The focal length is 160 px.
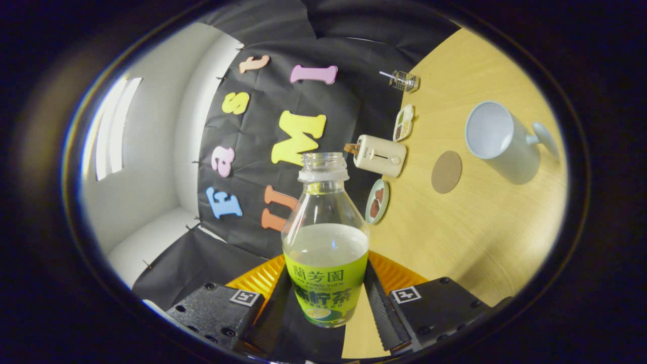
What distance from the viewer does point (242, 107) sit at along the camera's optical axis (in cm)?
85.1

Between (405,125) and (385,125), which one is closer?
(405,125)

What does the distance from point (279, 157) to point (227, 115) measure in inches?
22.70

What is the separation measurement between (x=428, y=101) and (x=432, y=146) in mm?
220

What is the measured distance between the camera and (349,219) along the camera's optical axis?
0.333ft

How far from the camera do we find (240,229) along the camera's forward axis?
103.0 cm

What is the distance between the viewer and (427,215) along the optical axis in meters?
0.334

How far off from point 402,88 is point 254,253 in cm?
142.2

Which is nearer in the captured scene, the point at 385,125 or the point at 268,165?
the point at 385,125

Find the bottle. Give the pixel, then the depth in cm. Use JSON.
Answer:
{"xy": [326, 242], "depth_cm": 9.2}

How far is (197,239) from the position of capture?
37.24 inches

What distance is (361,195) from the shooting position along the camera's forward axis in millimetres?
849

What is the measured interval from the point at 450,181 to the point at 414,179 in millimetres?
185

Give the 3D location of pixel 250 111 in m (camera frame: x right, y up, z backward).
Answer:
(-0.494, 0.539, -0.849)

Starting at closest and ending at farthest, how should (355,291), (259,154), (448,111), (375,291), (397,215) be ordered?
(375,291) → (355,291) → (448,111) → (397,215) → (259,154)

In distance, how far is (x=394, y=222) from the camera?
1.676ft

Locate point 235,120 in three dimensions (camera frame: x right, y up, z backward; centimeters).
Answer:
(-62.1, 50.0, -87.5)

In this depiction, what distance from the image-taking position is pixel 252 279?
3.31 inches
